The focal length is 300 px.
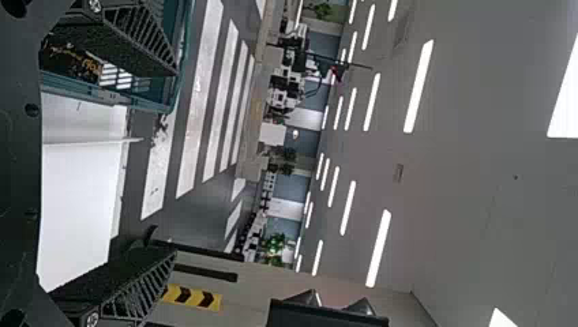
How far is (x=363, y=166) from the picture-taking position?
6.201m

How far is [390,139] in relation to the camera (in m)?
4.875

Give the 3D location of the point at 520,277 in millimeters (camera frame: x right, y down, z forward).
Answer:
(1459, 730, 1851)

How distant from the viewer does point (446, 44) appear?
140.96 inches

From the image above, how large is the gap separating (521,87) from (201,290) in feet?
9.706

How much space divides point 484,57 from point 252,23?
3861 millimetres

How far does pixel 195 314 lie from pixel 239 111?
395.9 centimetres

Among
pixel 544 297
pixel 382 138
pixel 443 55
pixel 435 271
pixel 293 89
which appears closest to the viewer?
pixel 544 297

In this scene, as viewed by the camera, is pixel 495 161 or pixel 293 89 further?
pixel 293 89

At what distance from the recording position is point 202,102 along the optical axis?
3443mm

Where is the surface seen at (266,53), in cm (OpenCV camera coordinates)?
(-49.3, -236.4, 642.9)

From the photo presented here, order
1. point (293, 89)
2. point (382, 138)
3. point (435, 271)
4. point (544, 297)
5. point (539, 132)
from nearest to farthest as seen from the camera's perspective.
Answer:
point (544, 297) < point (539, 132) < point (435, 271) < point (382, 138) < point (293, 89)

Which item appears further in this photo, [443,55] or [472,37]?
[443,55]

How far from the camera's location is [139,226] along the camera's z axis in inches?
97.45

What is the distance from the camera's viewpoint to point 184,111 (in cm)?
295.9

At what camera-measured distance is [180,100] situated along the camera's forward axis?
2.800 metres

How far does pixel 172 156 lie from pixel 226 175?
9.624 feet

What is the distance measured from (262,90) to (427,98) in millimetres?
4438

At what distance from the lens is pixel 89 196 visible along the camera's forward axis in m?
0.553

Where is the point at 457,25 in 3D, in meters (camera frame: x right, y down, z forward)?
(1.956, -1.596, 3.407)

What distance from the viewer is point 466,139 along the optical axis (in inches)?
107.86

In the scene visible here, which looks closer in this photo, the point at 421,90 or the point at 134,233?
the point at 134,233

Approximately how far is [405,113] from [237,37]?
9.108 ft
